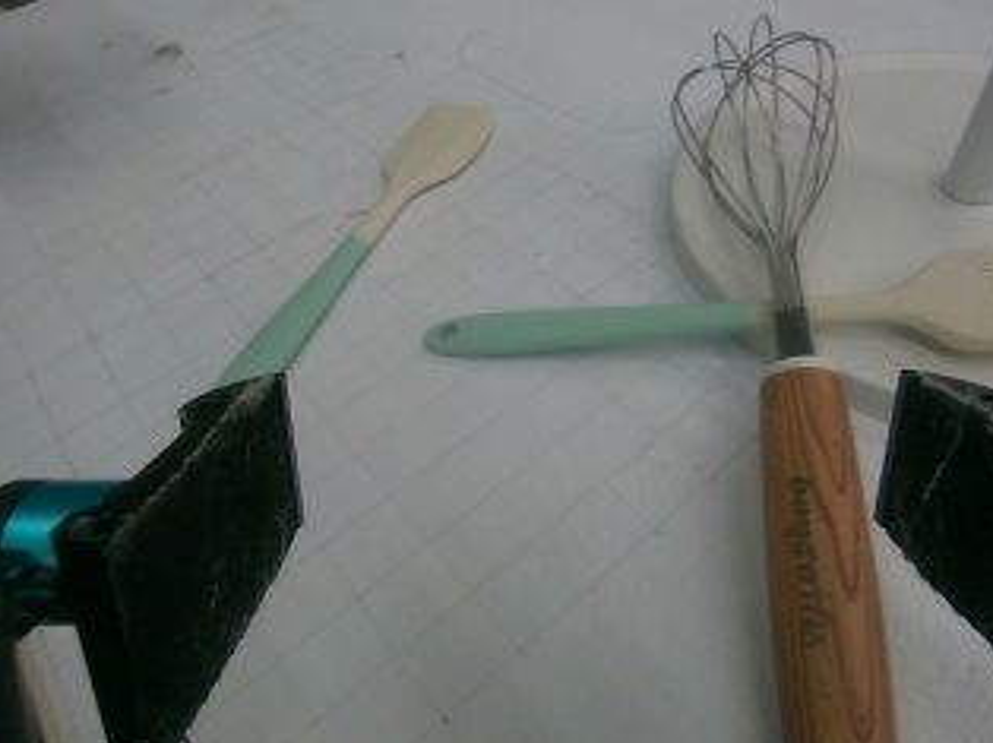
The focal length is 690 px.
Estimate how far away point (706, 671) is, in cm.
16.1
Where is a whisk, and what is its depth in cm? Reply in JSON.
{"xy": [760, 143], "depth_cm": 27.4}
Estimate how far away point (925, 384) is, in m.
0.087
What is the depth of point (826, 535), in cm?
15.3
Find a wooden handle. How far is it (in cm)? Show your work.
Pixel: (833, 687)
Opposite edges: (769, 566), (870, 556)
Span in the image = √((870 - 769)² + (566 - 556)²) = 101 px
True span ≈ 2.1 cm
Distance = focal length · true span / span in the image = 690 · 2.1 / 101 = 14.3 cm
